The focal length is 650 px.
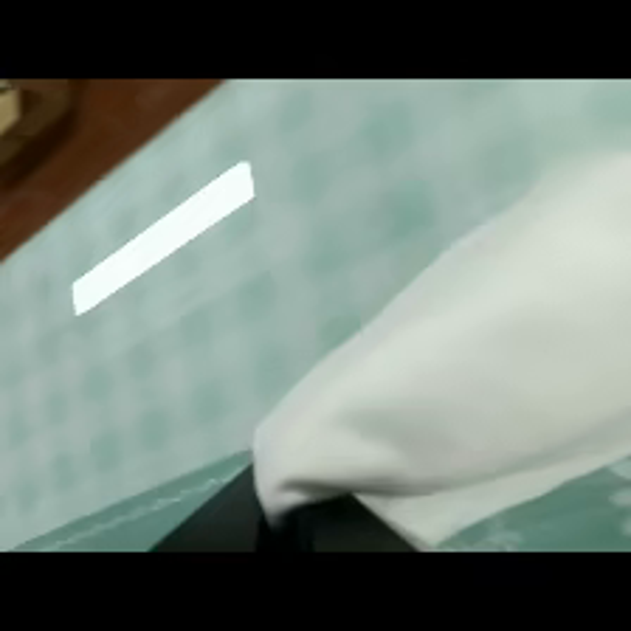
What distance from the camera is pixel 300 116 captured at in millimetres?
591

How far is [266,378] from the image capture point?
1.894 ft

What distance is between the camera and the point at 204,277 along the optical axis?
63.5 centimetres

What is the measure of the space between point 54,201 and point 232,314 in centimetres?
159.2

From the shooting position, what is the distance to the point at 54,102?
201.8cm

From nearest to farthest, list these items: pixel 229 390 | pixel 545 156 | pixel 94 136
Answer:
pixel 545 156, pixel 229 390, pixel 94 136

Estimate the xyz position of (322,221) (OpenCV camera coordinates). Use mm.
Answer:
(42, -114, 562)

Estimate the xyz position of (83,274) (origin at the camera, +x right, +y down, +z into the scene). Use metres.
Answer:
(-0.220, -0.089, 0.747)

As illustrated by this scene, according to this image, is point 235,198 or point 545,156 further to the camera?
point 235,198

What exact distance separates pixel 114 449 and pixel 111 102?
60.03 inches

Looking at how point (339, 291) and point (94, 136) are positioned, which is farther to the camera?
point (94, 136)

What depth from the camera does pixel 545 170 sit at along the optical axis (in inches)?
17.93

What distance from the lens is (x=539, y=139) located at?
18.10 inches

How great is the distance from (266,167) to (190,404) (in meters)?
0.24

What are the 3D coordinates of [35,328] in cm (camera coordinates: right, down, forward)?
(-29.2, -2.9, 79.1)

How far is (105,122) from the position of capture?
1918 mm

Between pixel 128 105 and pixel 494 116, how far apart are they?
1596 mm

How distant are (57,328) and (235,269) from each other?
0.27 m

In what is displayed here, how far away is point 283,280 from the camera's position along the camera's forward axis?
57.9 cm

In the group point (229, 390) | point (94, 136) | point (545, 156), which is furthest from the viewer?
point (94, 136)

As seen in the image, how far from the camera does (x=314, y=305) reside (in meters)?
0.56

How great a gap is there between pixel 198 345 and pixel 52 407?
234 millimetres

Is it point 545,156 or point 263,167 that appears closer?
point 545,156
